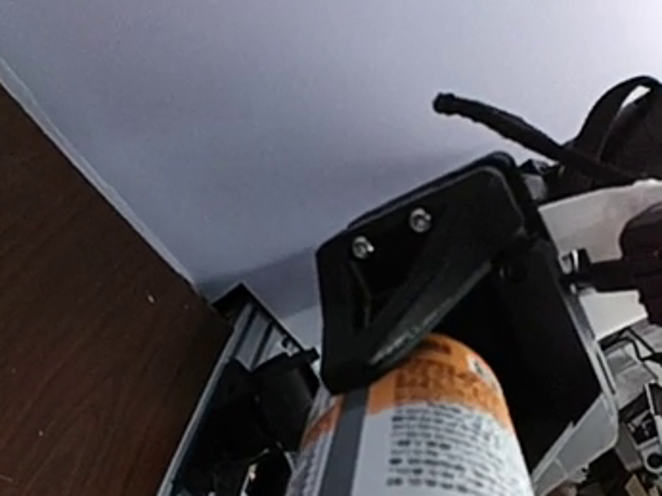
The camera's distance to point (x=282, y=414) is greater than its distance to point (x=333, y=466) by 46.2 centimetres.
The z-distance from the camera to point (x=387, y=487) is 9.5 centimetres.
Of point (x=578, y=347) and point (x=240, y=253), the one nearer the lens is point (x=578, y=347).
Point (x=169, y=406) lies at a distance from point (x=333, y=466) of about 55.0 centimetres.
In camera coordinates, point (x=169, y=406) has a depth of 61.9 centimetres.
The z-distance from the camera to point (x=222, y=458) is 61.5 centimetres.
